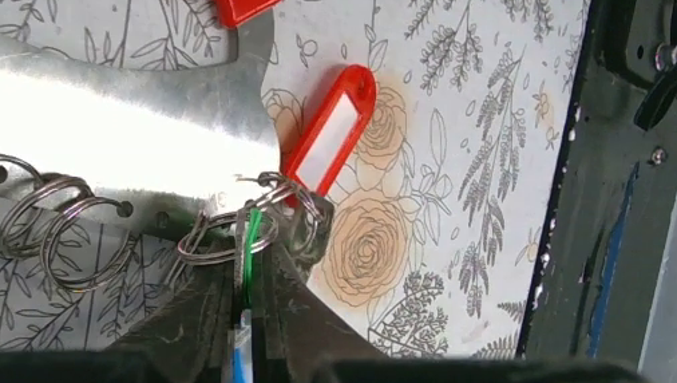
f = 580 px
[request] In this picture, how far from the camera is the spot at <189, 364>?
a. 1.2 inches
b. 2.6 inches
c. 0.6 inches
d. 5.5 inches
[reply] b
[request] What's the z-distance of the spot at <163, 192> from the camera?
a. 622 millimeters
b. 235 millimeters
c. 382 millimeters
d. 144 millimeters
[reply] d
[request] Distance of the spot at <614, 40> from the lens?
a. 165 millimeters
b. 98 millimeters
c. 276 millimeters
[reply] c
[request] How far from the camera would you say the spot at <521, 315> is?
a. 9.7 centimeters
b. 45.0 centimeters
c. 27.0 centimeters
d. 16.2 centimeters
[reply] c
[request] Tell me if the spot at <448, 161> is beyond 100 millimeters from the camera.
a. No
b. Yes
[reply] b
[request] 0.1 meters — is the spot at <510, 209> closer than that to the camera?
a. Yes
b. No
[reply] b
